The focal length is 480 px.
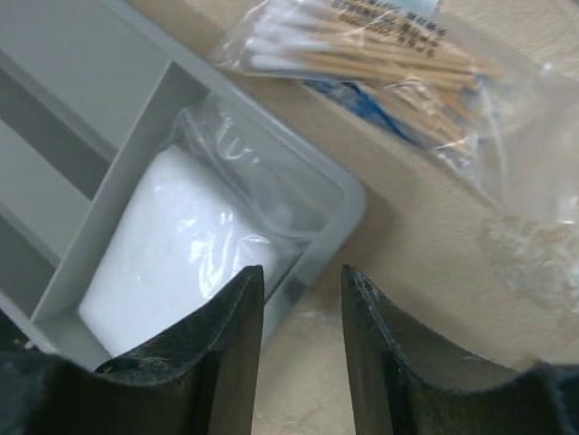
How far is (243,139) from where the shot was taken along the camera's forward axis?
0.629 feet

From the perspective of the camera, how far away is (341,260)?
0.624 feet

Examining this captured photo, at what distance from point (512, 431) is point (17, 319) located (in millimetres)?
228

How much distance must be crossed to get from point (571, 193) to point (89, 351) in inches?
8.09

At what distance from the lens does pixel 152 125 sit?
0.627 ft

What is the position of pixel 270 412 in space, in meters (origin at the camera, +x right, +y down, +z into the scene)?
(-0.008, 0.087, 0.210)

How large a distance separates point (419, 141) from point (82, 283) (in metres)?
0.159

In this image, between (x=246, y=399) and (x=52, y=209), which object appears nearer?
(x=246, y=399)

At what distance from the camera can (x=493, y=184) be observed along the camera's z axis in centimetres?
16.6

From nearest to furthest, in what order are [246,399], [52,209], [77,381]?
[77,381] < [246,399] < [52,209]

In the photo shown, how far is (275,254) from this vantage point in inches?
6.69

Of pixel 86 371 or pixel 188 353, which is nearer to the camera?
pixel 86 371

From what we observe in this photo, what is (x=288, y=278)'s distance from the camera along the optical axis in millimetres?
163

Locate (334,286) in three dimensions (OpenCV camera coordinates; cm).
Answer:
(1.8, 2.8, 19.2)

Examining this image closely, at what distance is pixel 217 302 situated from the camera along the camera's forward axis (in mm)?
110

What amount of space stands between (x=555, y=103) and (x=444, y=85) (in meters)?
0.039

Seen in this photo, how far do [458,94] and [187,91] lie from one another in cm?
10.4

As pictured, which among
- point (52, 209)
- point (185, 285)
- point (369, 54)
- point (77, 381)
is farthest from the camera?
point (52, 209)

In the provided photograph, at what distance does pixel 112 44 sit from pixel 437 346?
0.658ft

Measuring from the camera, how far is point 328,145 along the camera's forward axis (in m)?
0.187

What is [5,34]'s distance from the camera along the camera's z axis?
0.242m

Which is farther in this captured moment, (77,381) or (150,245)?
(150,245)

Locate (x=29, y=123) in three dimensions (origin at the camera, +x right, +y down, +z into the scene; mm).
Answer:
(-120, -43, 222)
